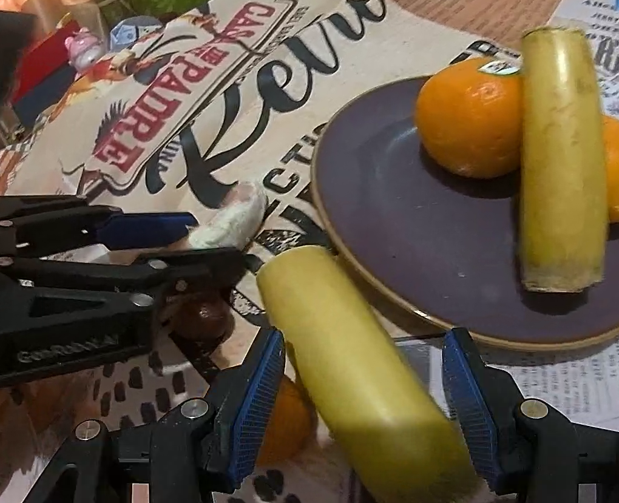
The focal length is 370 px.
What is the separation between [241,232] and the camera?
0.176m

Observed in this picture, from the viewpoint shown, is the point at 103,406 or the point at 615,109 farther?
the point at 615,109

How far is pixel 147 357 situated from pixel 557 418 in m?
0.164

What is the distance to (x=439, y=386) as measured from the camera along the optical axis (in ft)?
0.422

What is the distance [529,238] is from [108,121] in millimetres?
319

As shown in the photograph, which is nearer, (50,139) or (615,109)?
(615,109)

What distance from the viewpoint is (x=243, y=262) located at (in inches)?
6.80

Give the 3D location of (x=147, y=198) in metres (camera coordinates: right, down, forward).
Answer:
(-0.109, -0.035, 0.234)

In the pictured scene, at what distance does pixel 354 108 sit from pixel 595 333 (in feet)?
0.553

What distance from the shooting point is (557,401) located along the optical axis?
11.2 cm

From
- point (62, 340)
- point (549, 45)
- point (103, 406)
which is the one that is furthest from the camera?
point (103, 406)

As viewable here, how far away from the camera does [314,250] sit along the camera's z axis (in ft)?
0.481

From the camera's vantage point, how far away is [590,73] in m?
0.102

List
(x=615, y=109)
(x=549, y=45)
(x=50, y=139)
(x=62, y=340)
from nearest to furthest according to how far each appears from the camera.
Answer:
(x=62, y=340) < (x=549, y=45) < (x=615, y=109) < (x=50, y=139)

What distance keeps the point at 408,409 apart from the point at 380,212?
9.3 cm

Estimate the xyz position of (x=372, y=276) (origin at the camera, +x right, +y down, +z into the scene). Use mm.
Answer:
(23, 9, 135)

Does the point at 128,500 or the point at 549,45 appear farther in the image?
the point at 549,45

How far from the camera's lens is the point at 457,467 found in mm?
90

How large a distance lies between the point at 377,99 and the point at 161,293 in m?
0.163

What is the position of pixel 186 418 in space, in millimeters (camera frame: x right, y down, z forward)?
(-29, 37, 75)

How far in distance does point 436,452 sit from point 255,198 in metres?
0.139

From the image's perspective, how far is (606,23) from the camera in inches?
9.19

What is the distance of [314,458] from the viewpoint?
0.124m
